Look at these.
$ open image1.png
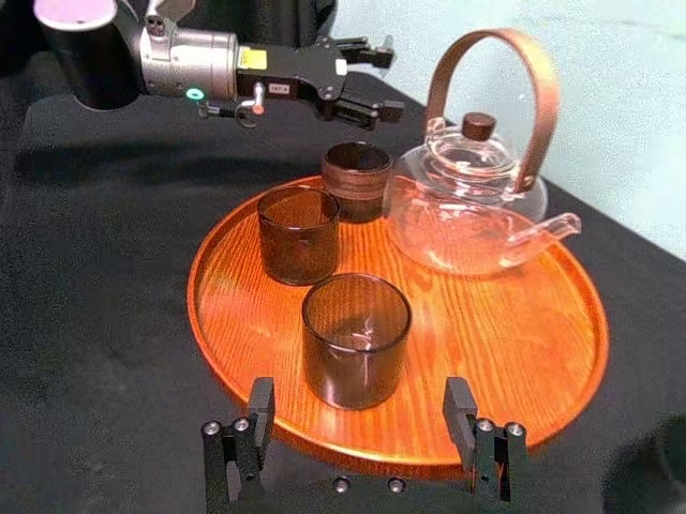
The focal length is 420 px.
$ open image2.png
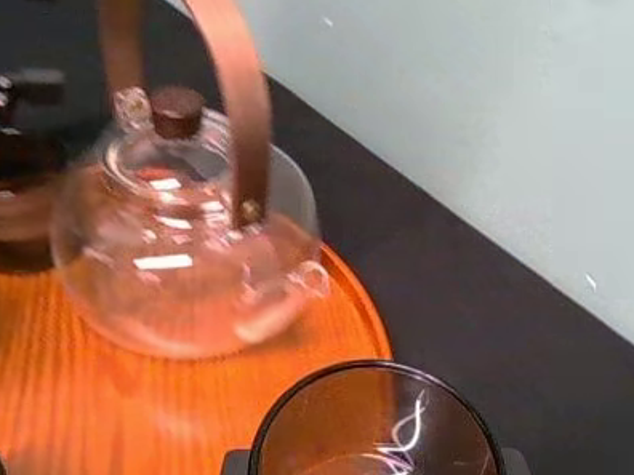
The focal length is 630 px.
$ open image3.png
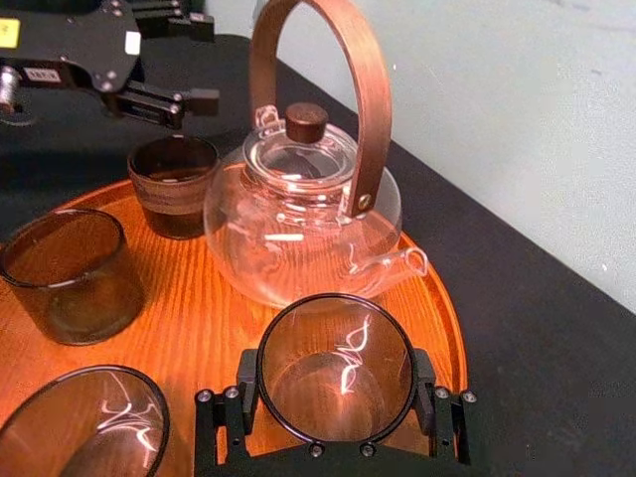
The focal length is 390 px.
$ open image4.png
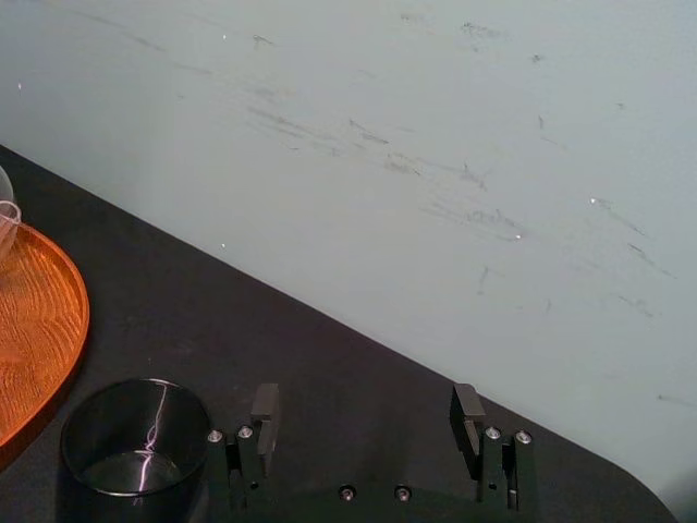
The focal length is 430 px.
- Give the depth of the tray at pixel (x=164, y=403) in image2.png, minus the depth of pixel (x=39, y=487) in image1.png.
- 0.093 metres
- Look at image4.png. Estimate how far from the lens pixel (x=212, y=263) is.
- roughly 0.454 metres
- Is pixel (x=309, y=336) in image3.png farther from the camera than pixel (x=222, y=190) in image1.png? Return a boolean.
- false
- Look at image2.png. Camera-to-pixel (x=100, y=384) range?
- roughly 0.325 metres
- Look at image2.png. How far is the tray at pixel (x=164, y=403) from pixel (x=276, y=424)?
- roughly 0.158 metres
